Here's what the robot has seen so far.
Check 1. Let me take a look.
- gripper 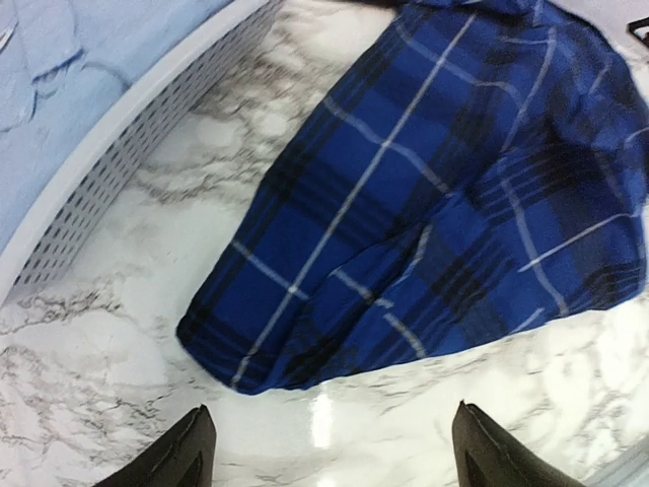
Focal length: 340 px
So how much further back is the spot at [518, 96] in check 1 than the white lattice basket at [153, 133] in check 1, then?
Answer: 8.2 centimetres
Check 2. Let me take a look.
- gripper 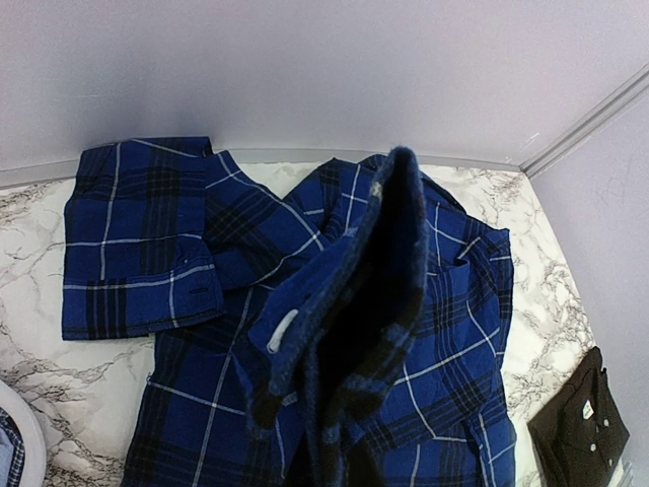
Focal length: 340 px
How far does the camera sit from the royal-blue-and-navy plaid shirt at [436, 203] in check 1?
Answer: 24.4 centimetres
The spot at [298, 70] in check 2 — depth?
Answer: 30.5 centimetres
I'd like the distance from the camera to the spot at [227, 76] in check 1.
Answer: 24.6 centimetres
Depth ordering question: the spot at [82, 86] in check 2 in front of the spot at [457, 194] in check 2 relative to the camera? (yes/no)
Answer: Yes
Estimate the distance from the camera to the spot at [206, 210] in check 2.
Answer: 30.8 centimetres
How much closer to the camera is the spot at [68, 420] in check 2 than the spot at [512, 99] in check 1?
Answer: 6.9 centimetres
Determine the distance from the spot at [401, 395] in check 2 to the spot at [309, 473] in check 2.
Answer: 28.4 centimetres
